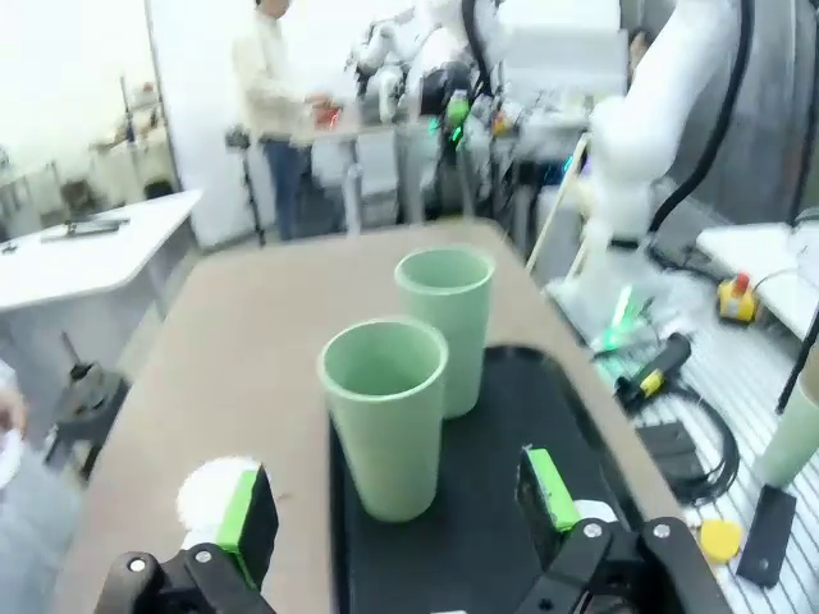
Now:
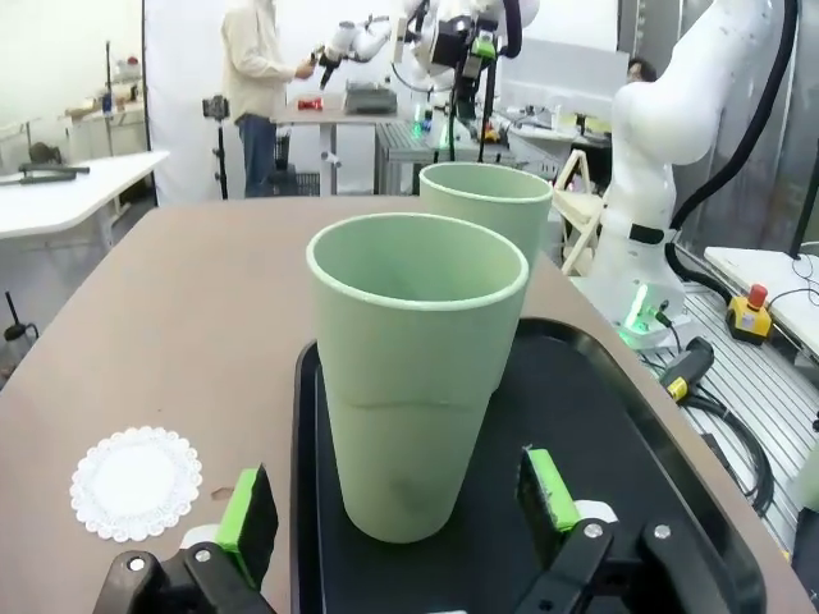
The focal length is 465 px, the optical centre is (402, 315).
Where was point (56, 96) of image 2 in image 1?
[78, 129]
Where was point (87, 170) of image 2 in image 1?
[128, 220]
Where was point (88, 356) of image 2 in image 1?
[175, 407]
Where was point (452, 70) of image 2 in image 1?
[438, 119]
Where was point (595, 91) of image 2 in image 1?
[598, 71]
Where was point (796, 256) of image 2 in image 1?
[793, 227]
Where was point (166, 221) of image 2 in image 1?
[214, 278]
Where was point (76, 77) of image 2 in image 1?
[94, 111]
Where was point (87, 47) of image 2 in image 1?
[100, 81]
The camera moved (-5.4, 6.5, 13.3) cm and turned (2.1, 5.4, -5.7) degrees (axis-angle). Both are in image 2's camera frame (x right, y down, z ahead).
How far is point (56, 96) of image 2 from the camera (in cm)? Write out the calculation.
In image 1: (78, 129)
Lens distortion: too large to triangulate
Depth by eye ≈ 326.7 cm
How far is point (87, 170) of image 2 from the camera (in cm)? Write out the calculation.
In image 1: (128, 220)
Lens distortion: too large to triangulate
Depth by eye ≈ 102.0 cm
